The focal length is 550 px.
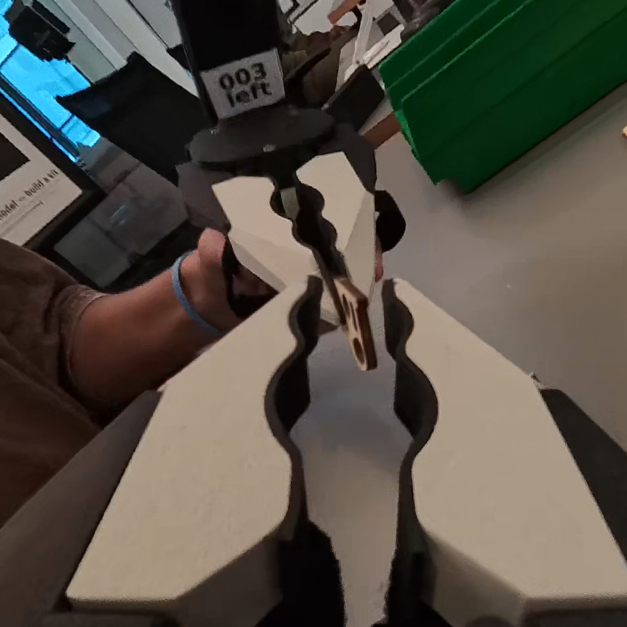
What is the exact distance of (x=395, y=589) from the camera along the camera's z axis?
0.24 metres

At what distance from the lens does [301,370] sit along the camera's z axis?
0.10m

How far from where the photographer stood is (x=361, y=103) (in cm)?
84.6

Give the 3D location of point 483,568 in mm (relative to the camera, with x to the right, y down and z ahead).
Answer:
(21, 31, 63)

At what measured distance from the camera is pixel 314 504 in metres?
0.33

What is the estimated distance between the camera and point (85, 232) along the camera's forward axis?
418.9 cm

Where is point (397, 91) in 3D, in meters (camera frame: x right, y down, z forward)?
(0.097, -0.244, 0.615)

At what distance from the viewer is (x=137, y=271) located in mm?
4472

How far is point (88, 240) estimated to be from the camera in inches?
165.40

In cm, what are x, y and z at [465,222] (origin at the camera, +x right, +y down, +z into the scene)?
(12.9, -7.4, 45.0)

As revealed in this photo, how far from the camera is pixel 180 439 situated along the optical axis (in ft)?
0.28

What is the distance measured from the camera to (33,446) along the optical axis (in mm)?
369
